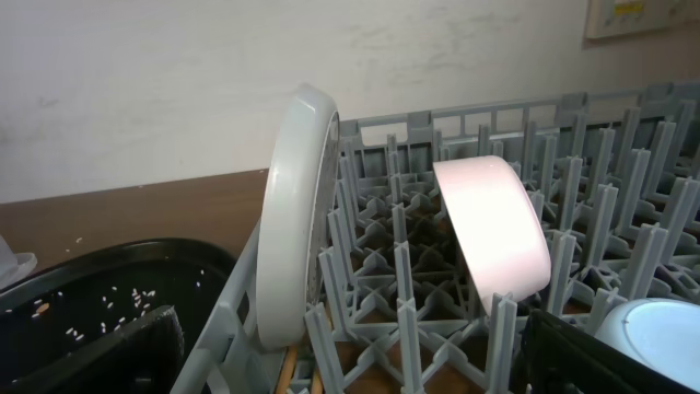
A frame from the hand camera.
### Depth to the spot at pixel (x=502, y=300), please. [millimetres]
193 millimetres

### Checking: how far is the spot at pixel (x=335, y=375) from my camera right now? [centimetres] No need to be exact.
23 centimetres

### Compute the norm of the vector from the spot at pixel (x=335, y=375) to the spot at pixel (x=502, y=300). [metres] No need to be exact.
0.12 metres

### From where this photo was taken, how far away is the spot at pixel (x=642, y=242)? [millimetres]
237 millimetres

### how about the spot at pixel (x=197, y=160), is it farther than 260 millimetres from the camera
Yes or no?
yes

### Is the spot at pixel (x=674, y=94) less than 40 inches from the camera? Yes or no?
yes

